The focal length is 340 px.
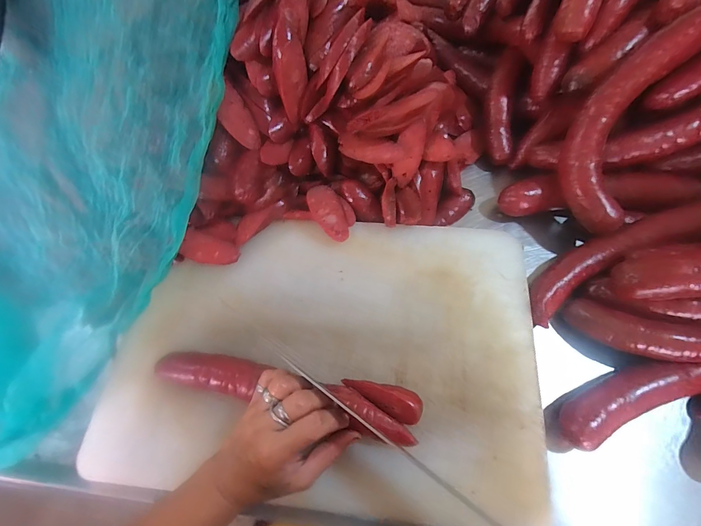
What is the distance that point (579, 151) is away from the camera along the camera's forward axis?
1.225 ft

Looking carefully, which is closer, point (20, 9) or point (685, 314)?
point (685, 314)

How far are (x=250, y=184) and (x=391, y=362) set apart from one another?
0.822 feet

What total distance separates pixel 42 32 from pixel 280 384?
462mm

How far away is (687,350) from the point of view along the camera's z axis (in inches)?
12.35

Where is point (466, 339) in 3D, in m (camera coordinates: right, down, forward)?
(0.118, 0.078, 0.349)

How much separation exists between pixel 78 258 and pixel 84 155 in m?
0.118

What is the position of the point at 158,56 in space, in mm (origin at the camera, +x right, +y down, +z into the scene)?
(-203, -218, 361)

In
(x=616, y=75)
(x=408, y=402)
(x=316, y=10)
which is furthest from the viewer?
(x=316, y=10)

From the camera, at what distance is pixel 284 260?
0.407m

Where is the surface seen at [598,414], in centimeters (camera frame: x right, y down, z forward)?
(22.6, 13.8, 31.1)

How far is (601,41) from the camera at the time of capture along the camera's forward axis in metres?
0.379

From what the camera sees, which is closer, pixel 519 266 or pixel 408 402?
pixel 408 402

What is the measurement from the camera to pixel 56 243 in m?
0.396

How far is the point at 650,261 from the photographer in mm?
324

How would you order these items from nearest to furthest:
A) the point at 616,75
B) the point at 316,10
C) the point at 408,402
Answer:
the point at 408,402 < the point at 616,75 < the point at 316,10

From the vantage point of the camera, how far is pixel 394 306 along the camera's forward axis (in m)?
0.368

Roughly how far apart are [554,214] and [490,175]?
9.5 cm

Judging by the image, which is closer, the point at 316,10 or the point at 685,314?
the point at 685,314

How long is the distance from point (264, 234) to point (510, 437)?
13.25 inches

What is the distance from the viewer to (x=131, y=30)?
35.6 cm

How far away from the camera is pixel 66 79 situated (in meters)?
0.371

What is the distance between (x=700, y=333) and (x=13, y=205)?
0.729 metres
